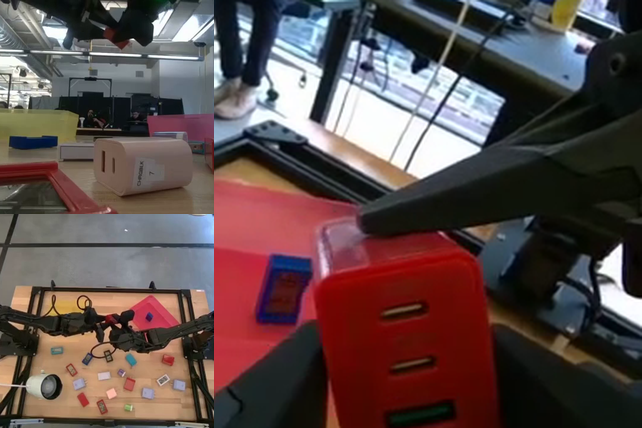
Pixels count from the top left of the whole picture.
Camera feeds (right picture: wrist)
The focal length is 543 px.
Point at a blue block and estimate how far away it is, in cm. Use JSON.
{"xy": [284, 286], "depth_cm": 42.5}
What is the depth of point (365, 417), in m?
0.089
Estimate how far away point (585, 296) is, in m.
0.570
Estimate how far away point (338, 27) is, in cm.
206.4
